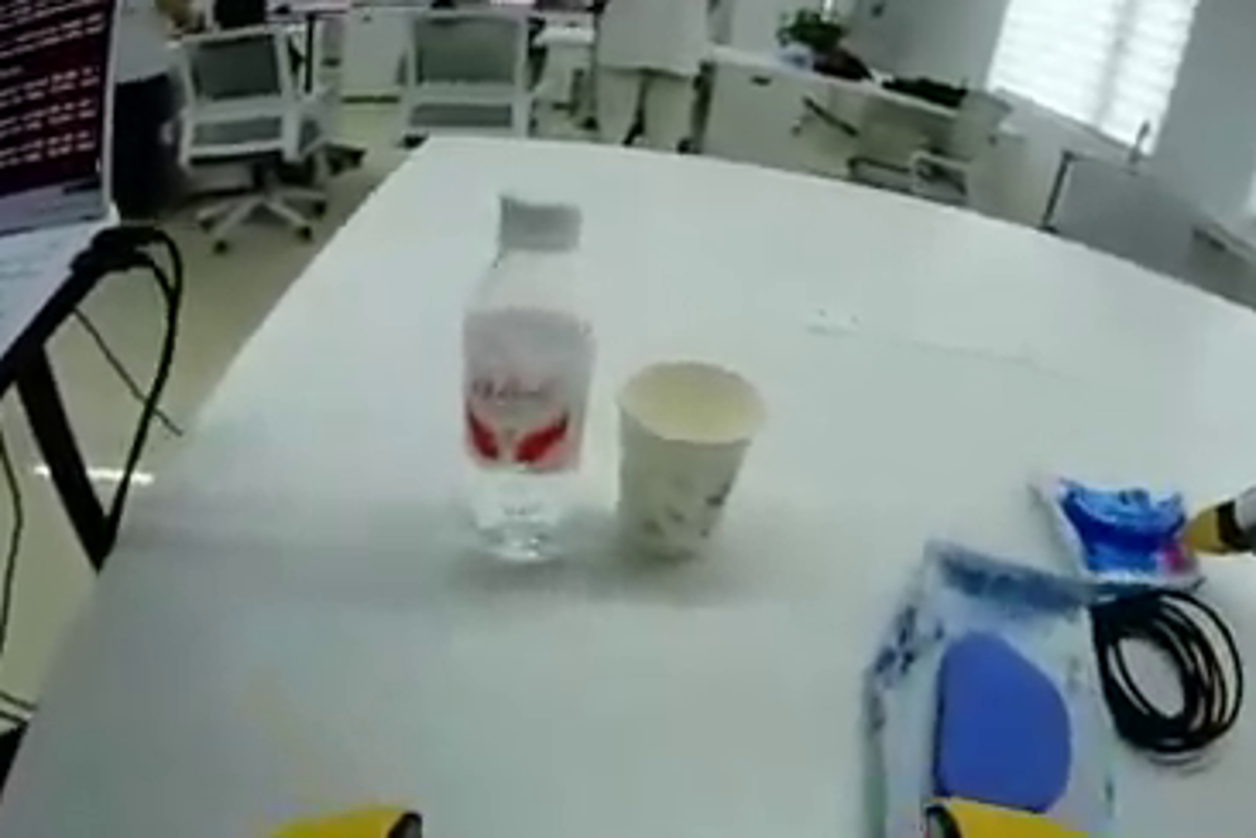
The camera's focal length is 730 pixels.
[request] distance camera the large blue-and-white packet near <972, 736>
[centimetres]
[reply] 30.1 centimetres
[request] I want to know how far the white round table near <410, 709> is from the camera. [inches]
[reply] 11.1 inches
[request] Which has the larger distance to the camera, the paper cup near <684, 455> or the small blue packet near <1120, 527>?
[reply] The small blue packet
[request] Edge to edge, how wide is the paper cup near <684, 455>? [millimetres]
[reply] 55 millimetres
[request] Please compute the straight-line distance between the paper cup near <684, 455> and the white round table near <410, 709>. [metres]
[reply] 0.163 metres
